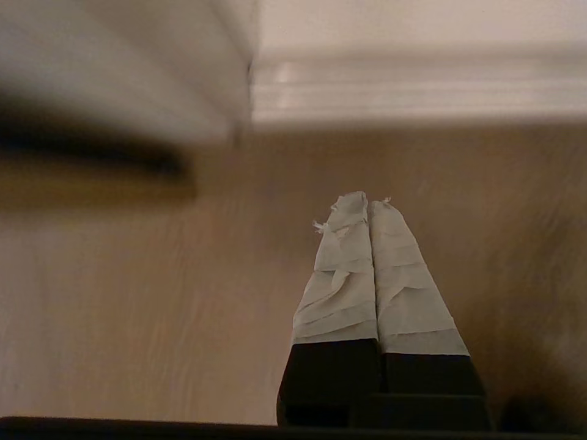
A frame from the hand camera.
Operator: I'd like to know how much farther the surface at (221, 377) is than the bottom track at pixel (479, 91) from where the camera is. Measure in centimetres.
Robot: 12.2
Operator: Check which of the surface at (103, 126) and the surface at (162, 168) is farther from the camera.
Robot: surface at (162, 168)
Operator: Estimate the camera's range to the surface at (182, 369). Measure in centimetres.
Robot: 76.2
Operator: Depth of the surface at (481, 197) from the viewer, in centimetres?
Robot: 70.8
